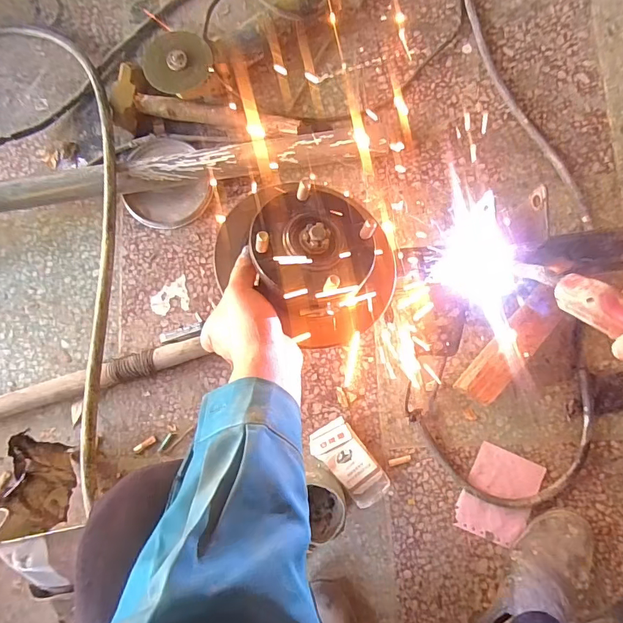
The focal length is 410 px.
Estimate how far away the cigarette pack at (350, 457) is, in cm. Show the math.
Edges: (321, 427), (377, 502)
True size across the line of sight ≈ 13.6 cm
Size in the image = √((377 − 321)² + (502 − 427)²) = 94 px
Distance from the camera = focal length × true size ÷ size in the image = 410 × 13.6 ÷ 94 = 59.3 cm
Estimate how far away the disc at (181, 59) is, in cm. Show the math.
Edges: (140, 63), (213, 63)
True size across the line of sight ≈ 11.0 cm
Size in the image = 213 − 140 = 73 px
Distance from the camera = focal length × true size ÷ size in the image = 410 × 11.0 ÷ 73 = 61.8 cm
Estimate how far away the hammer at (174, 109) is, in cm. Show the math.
Edges: (117, 73), (296, 134)
True size across the line of sight ≈ 31.0 cm
Size in the image = √((296 − 117)² + (134 − 73)²) = 189 px
Distance from the camera = focal length × true size ÷ size in the image = 410 × 31.0 ÷ 189 = 67.2 cm
